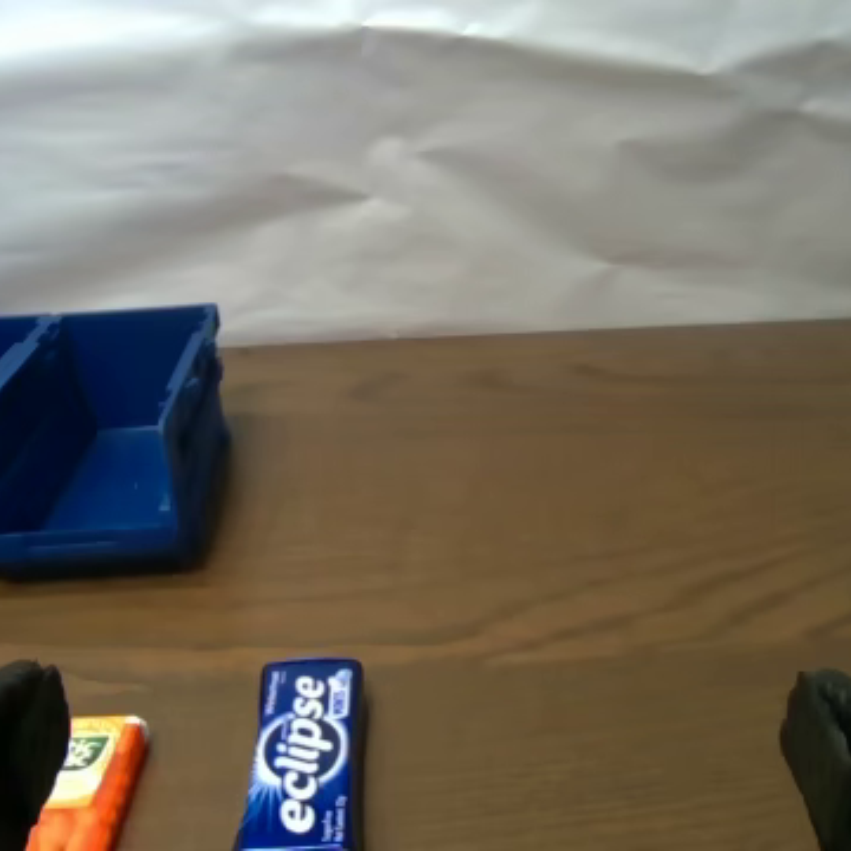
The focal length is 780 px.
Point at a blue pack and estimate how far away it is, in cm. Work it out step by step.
Location: (303, 811)
Edges: (254, 753), (361, 757)
Size in the image = sqrt((361 - 254)**2 + (757 - 753)**2) = 107 px
Real size ~ 3.6 cm
Depth = focal length * real size / size in the image = 780 * 3.6 / 107 = 26.2 cm
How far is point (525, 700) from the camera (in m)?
0.310
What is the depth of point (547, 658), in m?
0.330
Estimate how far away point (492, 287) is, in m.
0.612
